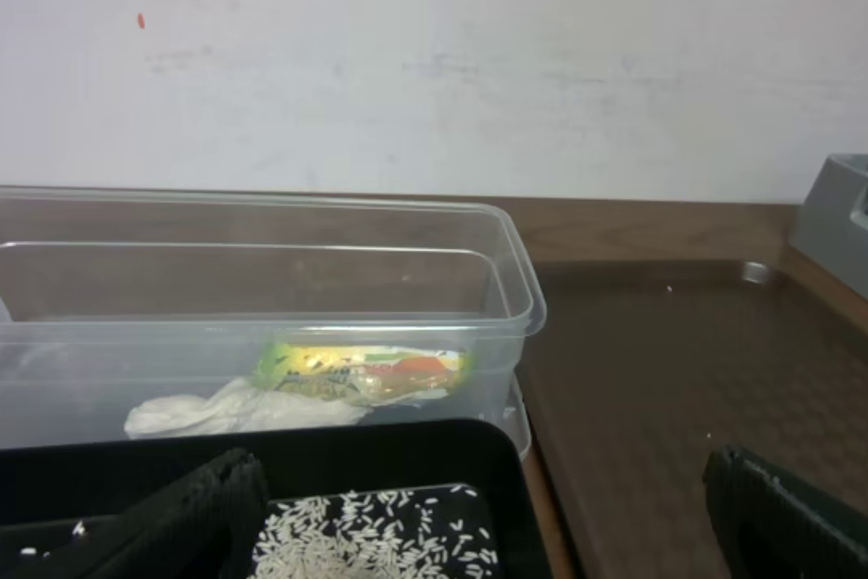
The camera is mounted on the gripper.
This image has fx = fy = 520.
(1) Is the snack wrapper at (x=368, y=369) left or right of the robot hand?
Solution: left
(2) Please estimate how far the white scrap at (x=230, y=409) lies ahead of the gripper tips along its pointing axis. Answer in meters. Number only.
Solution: 0.146
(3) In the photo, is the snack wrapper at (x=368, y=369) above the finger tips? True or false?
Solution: True.
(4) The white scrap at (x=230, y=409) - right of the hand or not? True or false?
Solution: False.
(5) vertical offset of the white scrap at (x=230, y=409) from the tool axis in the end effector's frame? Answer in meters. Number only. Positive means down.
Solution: 0.104
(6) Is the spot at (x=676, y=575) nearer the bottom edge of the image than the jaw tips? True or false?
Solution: True.
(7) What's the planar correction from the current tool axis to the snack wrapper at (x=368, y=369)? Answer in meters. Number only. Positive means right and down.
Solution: [-0.066, 0.104]
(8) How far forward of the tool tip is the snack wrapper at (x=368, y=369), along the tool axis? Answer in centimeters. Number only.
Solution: 18.4
